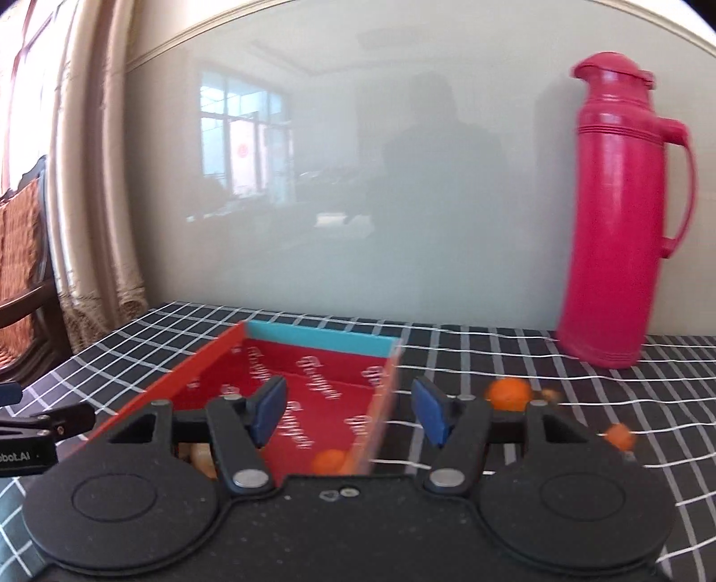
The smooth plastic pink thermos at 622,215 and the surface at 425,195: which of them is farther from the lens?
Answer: the surface at 425,195
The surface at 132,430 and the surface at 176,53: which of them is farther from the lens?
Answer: the surface at 176,53
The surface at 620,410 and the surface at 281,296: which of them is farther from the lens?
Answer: the surface at 281,296
